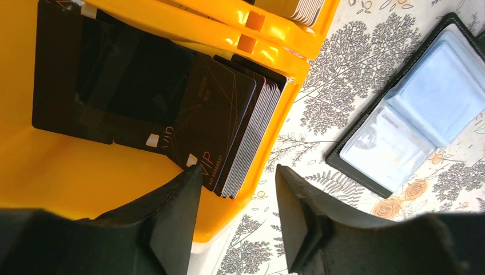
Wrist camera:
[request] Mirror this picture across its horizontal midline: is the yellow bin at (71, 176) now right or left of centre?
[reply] Left
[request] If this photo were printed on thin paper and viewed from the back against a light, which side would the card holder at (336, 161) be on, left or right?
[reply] Left
